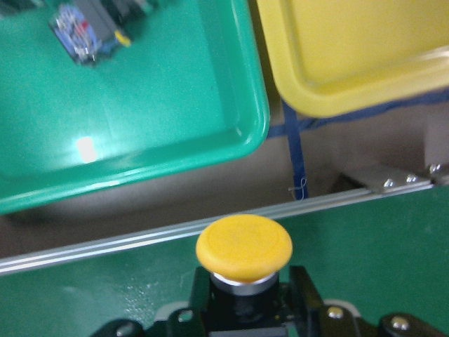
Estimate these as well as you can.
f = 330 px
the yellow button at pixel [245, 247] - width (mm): 42
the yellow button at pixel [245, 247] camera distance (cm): 14.3
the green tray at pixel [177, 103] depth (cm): 26.1
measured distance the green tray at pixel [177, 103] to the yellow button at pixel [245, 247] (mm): 154
